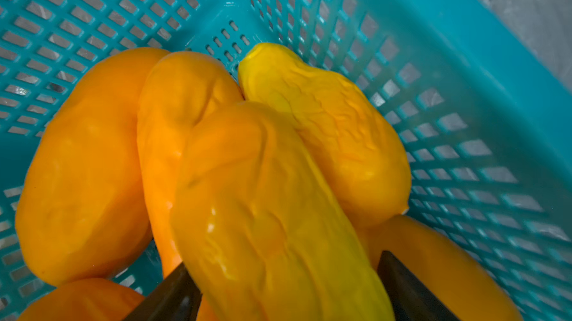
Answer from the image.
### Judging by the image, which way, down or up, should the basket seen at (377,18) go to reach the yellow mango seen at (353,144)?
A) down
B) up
A

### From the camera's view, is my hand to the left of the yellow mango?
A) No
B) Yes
B

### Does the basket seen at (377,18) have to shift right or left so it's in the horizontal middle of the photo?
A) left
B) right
A

